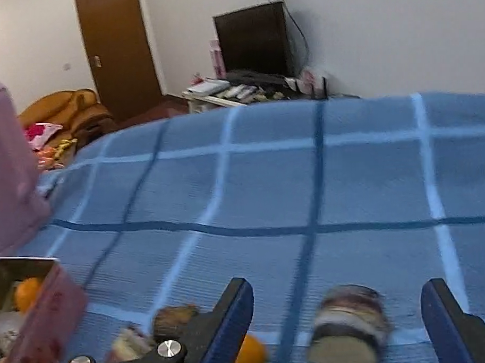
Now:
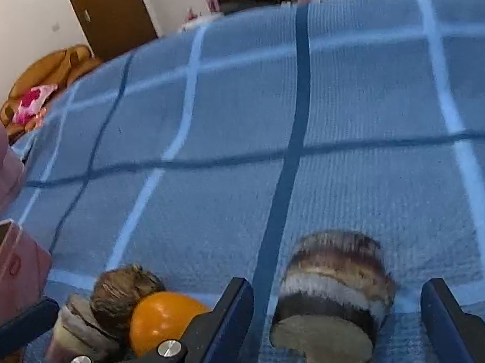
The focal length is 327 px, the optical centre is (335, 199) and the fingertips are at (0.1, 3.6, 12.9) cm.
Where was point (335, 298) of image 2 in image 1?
[351, 325]
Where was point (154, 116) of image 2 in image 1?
[188, 184]
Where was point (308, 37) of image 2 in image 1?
[324, 133]
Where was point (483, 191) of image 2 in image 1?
[456, 263]
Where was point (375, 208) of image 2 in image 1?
[375, 274]
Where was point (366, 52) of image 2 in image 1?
[370, 149]
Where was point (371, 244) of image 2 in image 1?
[375, 295]
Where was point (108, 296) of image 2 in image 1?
[170, 326]
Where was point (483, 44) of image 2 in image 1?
[464, 143]
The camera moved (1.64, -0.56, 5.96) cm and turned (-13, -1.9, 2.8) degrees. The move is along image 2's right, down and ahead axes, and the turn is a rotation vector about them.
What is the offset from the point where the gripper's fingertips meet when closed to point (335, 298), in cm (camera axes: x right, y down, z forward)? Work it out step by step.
In image 1: (351, 325)
Lens distortion: too large to triangulate
Depth by eye ≈ 10.0 cm
Right of the camera = (x - centre x) · depth / focal length = (335 - 335) · 10.0 / 327 = 0.0 cm
Down from the camera = (y - centre y) · depth / focal length = (298 - 199) · 10.0 / 327 = 3.0 cm
From the fingertips = (right, down, depth) - fingertips = (0.0, 3.0, 10.0) - (0.1, 3.6, 12.9) = (-0.1, -0.6, -2.9) cm
Between the fingers? maybe
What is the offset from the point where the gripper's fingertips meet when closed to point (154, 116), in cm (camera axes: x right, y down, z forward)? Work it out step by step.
In image 1: (188, 184)
Lens distortion: too large to triangulate
Depth by eye ≈ 26.3 cm
Right of the camera ≈ -16.8 cm
Down from the camera ≈ -7.7 cm
From the fingertips = (right, down, depth) - fingertips = (-16.8, -7.7, 26.3) - (0.1, 3.6, 12.9) = (-16.9, -11.3, 13.4) cm
Between the fingers? no
